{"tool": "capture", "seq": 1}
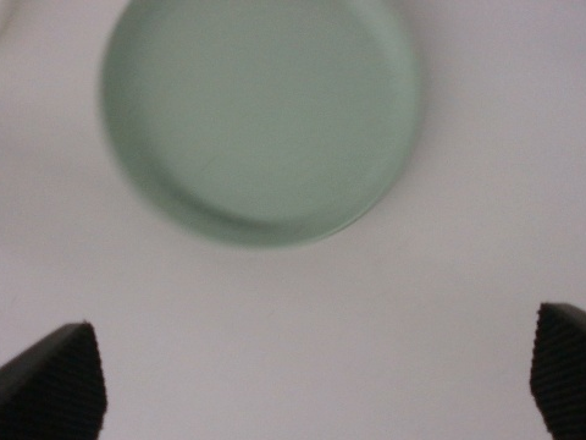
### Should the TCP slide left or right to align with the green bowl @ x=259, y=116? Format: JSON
{"result": "left"}

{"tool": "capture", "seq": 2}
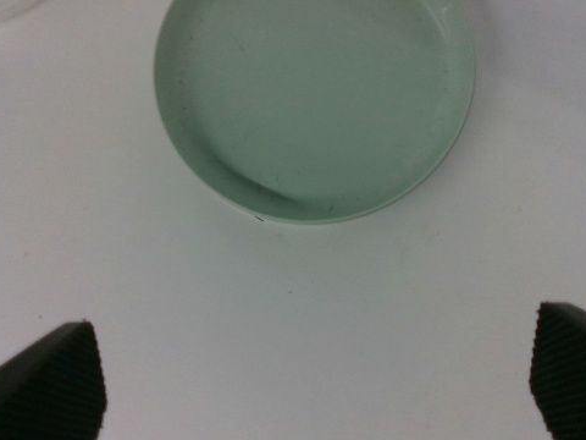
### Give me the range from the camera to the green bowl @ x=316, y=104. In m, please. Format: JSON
{"result_m": 0.327}

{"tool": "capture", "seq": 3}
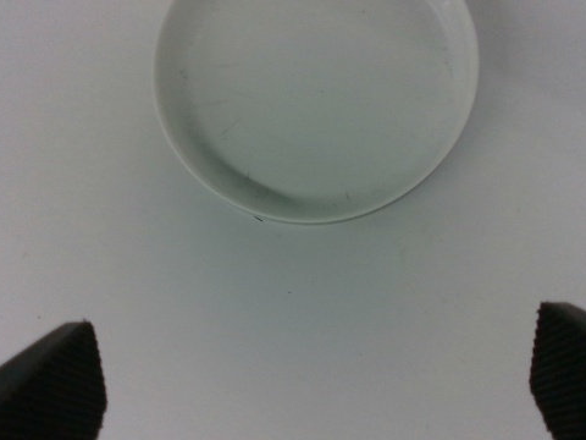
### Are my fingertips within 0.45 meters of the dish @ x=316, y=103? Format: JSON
{"result": true}

